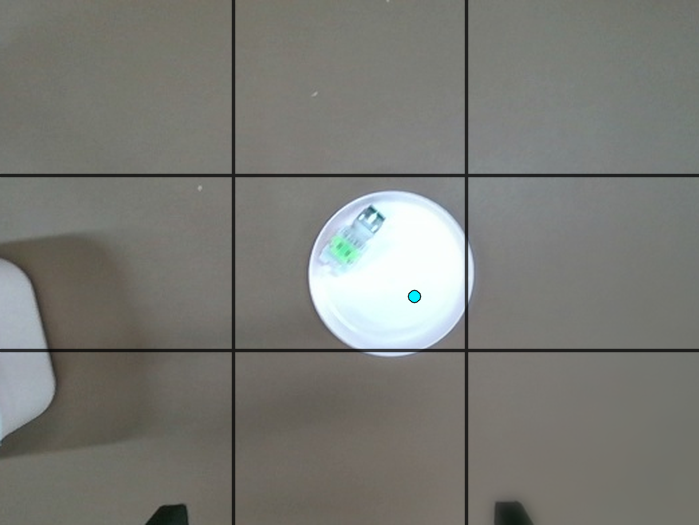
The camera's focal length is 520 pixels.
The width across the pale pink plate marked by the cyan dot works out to 18.8 centimetres.
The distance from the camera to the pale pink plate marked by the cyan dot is 60.1 centimetres.
